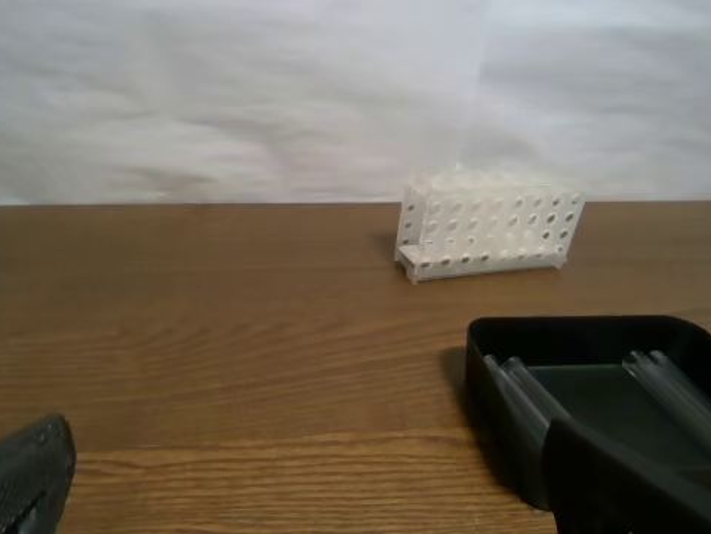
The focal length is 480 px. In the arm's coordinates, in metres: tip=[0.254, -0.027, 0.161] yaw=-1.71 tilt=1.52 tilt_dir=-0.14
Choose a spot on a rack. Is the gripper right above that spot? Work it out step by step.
Rack: at (489, 224)
Spot straight below the gripper: below the image
Offset right in the image ≈ 0.171 m
Offset up in the image ≈ 0.358 m
Image right, in the arm's axes = (cos(yaw), sin(yaw)) = (cos(-1.71), sin(-1.71)) = (-0.139, -0.990)
Image up, in the arm's axes = (-sin(yaw), cos(yaw)) = (0.990, -0.139)
Move = offset right * image right + offset up * image up = 0.171 * (-0.139, -0.990) + 0.358 * (0.990, -0.139) = (0.331, -0.219) m
Goal = tip + move = (0.254, -0.027) + (0.331, -0.219) = (0.585, -0.246) m
Length of the move = sqrt(0.331^2 + (-0.219)^2) = 0.397 m
Lined up (within 0.02 m)? 0.397 >= 0.02, so no
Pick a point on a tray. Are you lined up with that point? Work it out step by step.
Tray: at (491, 399)
Spot straight below the gripper: below the image
Offset right in the image ≈ 0.121 m
Offset up in the image ≈ 0.164 m
Image right, in the arm's axes = (cos(yaw), sin(yaw)) = (cos(-1.71), sin(-1.71)) = (-0.139, -0.990)
Image up, in the arm's axes = (-sin(yaw), cos(yaw)) = (0.990, -0.139)
Move = offset right * image right + offset up * image up = 0.121 * (-0.139, -0.990) + 0.164 * (0.990, -0.139) = (0.146, -0.143) m
Goal = tip + move = (0.254, -0.027) + (0.146, -0.143) = (0.400, -0.170) m
Length of the move = sqrt(0.146^2 + (-0.143)^2) = 0.204 m
Lined up (within 0.02 m)? 0.204 >= 0.02, so no
